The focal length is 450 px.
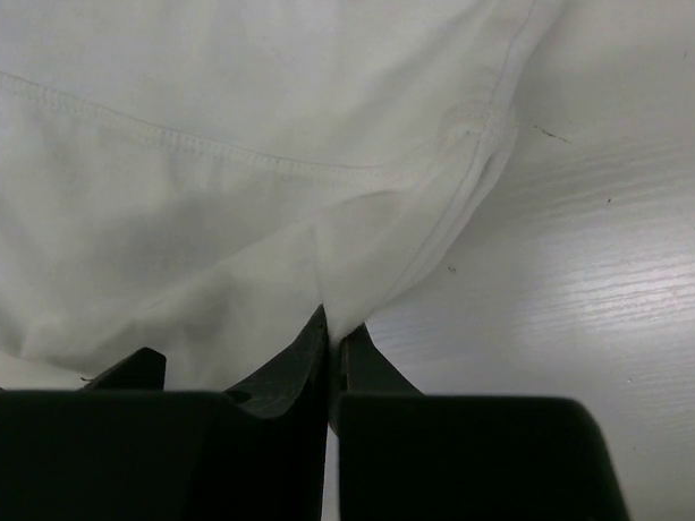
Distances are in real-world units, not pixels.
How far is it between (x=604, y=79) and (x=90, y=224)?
24.2 cm

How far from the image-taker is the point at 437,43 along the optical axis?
0.182m

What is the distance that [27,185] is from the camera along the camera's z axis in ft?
0.705

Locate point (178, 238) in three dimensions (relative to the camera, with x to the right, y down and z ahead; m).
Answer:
(-0.081, -0.011, 0.216)

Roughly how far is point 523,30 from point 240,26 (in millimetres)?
118

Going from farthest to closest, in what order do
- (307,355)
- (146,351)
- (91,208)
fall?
1. (91,208)
2. (146,351)
3. (307,355)

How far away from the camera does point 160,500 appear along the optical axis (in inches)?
1.17

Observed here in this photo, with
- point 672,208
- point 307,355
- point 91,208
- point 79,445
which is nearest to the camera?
point 79,445

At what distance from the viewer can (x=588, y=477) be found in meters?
0.030

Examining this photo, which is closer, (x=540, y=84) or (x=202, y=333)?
(x=540, y=84)

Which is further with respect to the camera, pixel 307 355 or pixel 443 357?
pixel 443 357

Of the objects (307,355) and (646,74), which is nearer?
(307,355)

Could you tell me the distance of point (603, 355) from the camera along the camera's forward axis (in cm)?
20.8

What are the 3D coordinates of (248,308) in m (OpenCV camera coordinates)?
(-0.048, 0.023, 0.218)

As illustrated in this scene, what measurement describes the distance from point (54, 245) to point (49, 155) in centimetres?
4.3

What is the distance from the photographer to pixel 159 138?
0.203m

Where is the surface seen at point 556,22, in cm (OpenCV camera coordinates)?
(8.5, -9.8, 17.8)

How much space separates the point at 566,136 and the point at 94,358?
0.255m

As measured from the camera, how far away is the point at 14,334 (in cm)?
23.7

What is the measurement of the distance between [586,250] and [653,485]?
0.427 ft

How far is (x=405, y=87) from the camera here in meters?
0.188

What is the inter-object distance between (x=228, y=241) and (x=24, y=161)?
104 mm

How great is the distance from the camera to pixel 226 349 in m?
0.226
